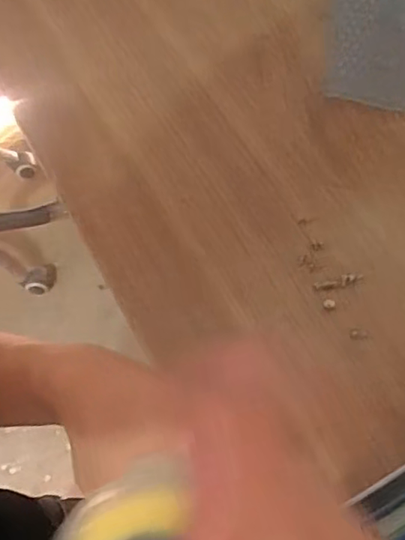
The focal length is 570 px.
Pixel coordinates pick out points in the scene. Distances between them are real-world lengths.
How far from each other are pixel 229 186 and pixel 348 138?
10.1cm

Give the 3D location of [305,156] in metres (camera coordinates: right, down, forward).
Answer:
(0.080, -0.084, 0.449)

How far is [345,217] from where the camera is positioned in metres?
0.41

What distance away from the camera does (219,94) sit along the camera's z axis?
0.48 metres

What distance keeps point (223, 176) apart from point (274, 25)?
15.3cm

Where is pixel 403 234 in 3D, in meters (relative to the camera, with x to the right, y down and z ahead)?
(0.143, -0.025, 0.404)

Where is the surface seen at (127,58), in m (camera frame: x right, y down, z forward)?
(-0.060, -0.173, 0.514)

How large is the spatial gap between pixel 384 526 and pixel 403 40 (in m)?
0.33

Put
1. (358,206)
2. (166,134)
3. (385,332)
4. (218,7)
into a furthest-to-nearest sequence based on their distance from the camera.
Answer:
(218,7), (166,134), (358,206), (385,332)

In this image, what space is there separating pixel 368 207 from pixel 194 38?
220mm

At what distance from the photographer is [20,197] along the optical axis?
1409 millimetres

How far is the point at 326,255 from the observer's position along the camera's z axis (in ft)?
1.32

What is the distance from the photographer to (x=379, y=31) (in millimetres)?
417

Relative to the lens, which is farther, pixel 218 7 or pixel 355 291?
pixel 218 7

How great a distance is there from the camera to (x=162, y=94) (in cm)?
48.7

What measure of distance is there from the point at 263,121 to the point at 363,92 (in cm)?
7.9

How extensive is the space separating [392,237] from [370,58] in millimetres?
135

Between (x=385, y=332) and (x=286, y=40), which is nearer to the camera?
(x=385, y=332)

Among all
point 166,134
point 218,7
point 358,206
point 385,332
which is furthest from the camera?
point 218,7

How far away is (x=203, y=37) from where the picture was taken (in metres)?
0.52

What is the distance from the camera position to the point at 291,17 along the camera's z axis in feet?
1.67

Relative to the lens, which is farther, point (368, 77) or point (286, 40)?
point (286, 40)

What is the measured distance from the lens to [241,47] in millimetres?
502
